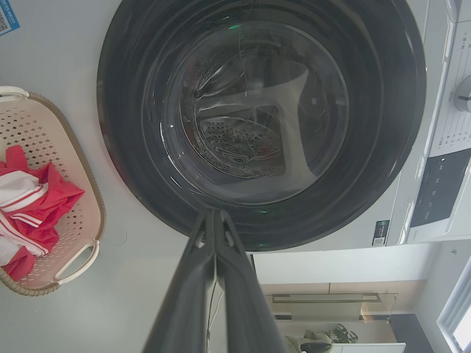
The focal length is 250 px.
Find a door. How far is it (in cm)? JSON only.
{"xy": [130, 163], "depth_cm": 39.2}
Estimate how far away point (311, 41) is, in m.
0.317
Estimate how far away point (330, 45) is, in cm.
31.6
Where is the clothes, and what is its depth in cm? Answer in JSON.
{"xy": [56, 191], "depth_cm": 36.3}
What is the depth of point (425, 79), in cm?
28.3
